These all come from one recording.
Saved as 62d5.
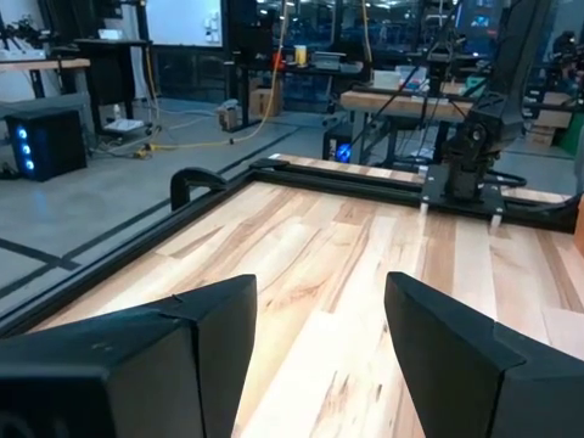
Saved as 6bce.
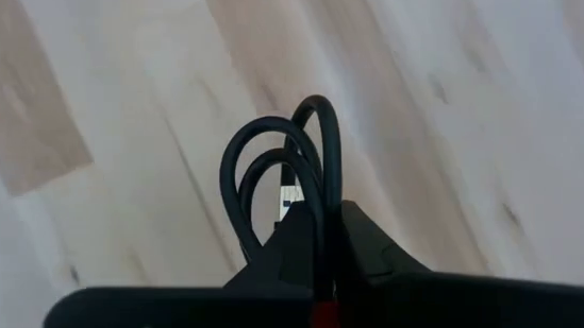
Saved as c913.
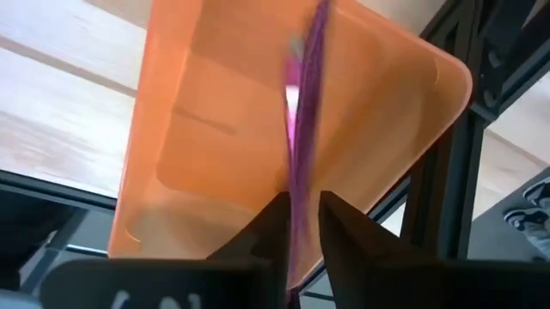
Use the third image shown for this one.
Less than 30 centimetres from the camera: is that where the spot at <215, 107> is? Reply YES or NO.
YES.

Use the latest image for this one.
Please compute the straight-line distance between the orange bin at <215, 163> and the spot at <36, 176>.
I'd say 17 centimetres.

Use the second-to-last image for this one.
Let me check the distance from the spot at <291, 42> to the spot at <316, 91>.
Approximately 3 centimetres.

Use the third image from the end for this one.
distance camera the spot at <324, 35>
Around 423 centimetres.

